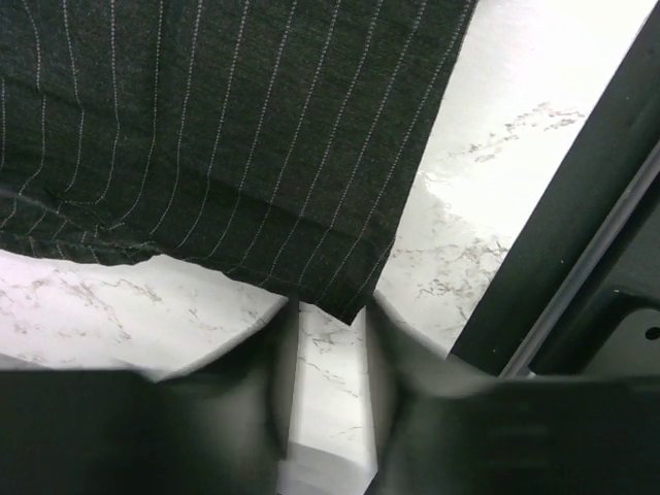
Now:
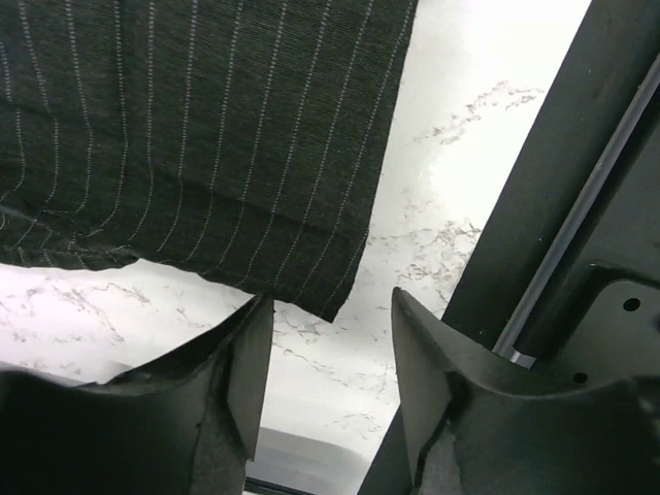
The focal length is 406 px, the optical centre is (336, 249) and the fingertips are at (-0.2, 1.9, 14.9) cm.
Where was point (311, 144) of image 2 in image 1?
[346, 151]
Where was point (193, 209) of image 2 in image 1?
[218, 207]
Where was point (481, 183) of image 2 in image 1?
[512, 202]
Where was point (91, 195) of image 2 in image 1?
[112, 187]
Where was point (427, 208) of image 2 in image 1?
[456, 224]
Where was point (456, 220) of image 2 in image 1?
[484, 238]
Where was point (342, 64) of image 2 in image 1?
[386, 74]
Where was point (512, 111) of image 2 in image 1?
[550, 133]
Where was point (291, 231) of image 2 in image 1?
[316, 233]
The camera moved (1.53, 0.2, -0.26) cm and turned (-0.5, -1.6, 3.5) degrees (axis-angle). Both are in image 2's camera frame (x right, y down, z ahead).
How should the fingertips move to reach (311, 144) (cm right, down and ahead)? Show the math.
Match in image 1: (346, 151)
Lens distortion: small
Corrected for the turn = (346, 151) rotated by (0.5, 1.6, -3.5) degrees = (351, 146)
Shift in x = 351 − 311 = 40 px
Pixels from centre = 351 − 336 = 15 px
Depth = (focal length × move right − pixels from centre × move ahead) ÷ shift = (406 × 1.53 − 15 × (-0.26)) ÷ 40 = (621.18 − (-3.9)) ÷ 40 = 625.08 ÷ 40 = 15.6 cm
Right of the camera = (x − centre x) × depth ÷ focal length = (311 − 336) × 15.6 ÷ 406 = -1.0 cm
Down from the camera = (y − centre y) × depth ÷ focal length = (144 − 249) × 15.6 ÷ 406 = -4.0 cm
Offset = (right, down, depth) − fingertips = (-1.0, -4.0, 15.6) − (-0.2, 1.9, 14.9) = (-0.8, -5.9, 0.7) cm
Between the fingers? no
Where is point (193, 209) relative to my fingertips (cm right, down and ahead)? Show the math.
Match in image 1: (218, 207)
Lens distortion: small
Corrected for the turn = (218, 207) rotated by (0.5, 1.6, -3.5) degrees = (228, 211)
Shift in x = 228 − 193 = 35 px
Pixels from centre = 228 − 336 = -108 px
Depth = (focal length × move right − pixels from centre × move ahead) ÷ shift = (406 × 1.53 − (-108) × (-0.26)) ÷ 35 = (621.18 − 28.08) ÷ 35 = 593.1 ÷ 35 = 16.9 cm
Right of the camera = (x − centre x) × depth ÷ focal length = (193 − 336) × 16.9 ÷ 406 = -6.0 cm
Down from the camera = (y − centre y) × depth ÷ focal length = (209 − 249) × 16.9 ÷ 406 = -1.7 cm
Offset = (right, down, depth) − fingertips = (-6.0, -1.7, 16.9) − (-0.2, 1.9, 14.9) = (-5.8, -3.6, 2.0) cm
Between the fingers? no
